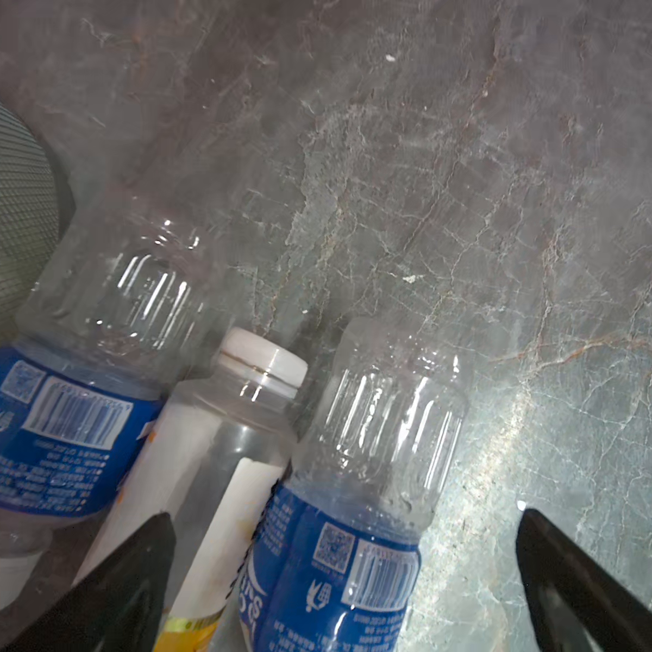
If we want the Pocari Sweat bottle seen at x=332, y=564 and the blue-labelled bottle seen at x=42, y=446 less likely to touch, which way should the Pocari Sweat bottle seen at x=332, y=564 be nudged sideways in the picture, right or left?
right
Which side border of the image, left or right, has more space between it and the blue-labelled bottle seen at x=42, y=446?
right
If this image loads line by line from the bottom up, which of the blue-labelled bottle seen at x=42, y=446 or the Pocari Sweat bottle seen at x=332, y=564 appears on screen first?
the Pocari Sweat bottle
